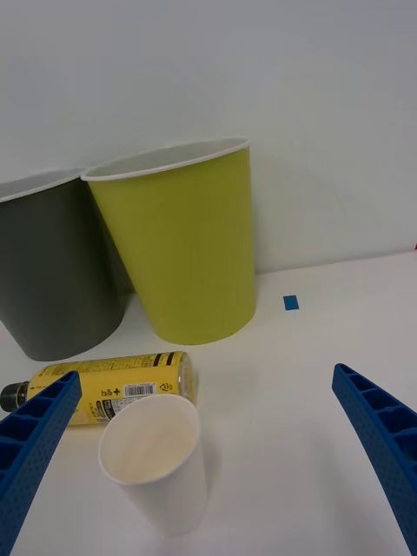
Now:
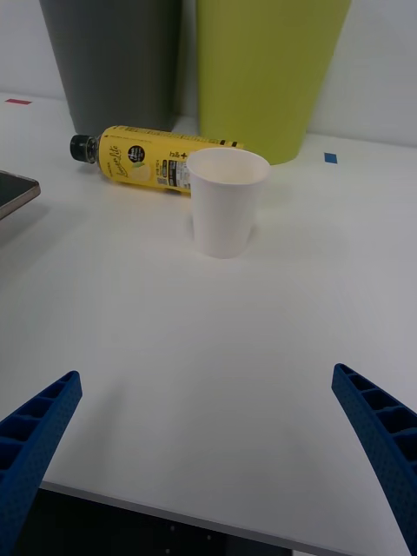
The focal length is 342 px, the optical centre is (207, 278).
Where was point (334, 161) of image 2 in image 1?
[294, 305]
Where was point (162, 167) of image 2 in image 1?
[97, 408]
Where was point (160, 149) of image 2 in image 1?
[90, 390]
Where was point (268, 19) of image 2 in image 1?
[170, 225]
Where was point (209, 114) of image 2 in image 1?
[148, 306]
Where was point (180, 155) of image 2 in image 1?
[113, 393]
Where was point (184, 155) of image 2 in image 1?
[117, 392]
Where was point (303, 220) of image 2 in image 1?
[273, 419]
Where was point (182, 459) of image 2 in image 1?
out of view
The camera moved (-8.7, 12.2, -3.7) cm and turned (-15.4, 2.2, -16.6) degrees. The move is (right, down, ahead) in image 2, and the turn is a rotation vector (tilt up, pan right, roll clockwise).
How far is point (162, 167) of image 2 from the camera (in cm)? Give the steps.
Same point in image 1: (97, 408)
Lens distortion: small
Without the rotation = (97, 408) rotated by (15.4, -2.2, 16.6) degrees = (70, 276)
Shift in y = 276 − 167 = 109 px
Pixels from centre = 276 − 278 = -2 px
Depth = (focal length × move down − pixels from centre × move ahead) / shift = (342 × 12.2 − (-2) × (-3.7)) / 109 = (4172.4 − 7.4) / 109 = 4165 / 109 = 38.2 cm
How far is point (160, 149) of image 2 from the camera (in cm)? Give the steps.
Same point in image 1: (90, 390)
Lens distortion: small
Without the rotation = (90, 390) rotated by (15.4, -2.2, 16.6) degrees = (66, 258)
Shift in y = 258 − 149 = 109 px
Pixels from centre = 258 − 278 = -20 px
Depth = (focal length × move down − pixels from centre × move ahead) / shift = (342 × 12.2 − (-20) × (-3.7)) / 109 = (4172.4 − 74) / 109 = 4098.4 / 109 = 37.6 cm
